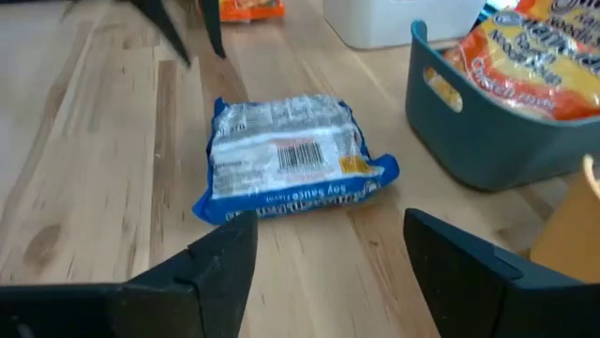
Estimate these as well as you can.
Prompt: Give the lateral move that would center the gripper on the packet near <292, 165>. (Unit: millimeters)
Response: left by 20 mm

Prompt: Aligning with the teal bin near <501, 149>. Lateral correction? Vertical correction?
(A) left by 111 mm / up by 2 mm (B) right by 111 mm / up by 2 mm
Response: B

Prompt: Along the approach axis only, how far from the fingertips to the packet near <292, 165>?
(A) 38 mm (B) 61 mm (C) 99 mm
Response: C

